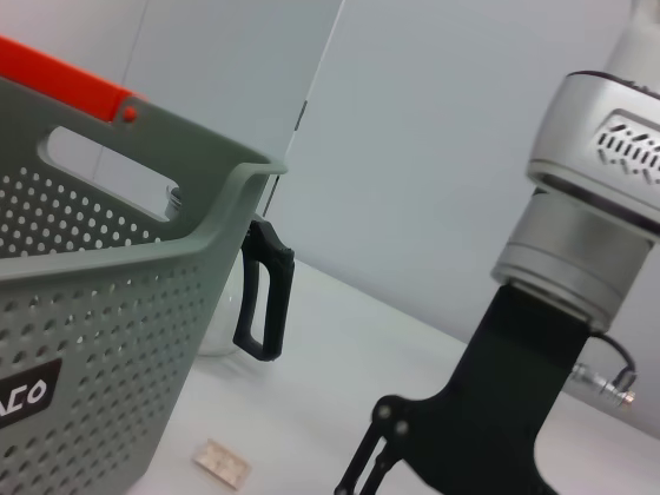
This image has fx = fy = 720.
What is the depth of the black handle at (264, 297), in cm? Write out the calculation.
True span: about 10.8 cm
Endpoints: (258, 360), (271, 225)
Apparent span = sqrt((271 - 258)^2 + (360 - 225)^2) = 136 px
Distance from the camera = focal length * true span / apparent span = 720 * 10.8 / 136 = 57.2 cm
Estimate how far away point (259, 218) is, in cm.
58.5
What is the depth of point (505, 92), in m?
0.858
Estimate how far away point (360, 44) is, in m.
0.938
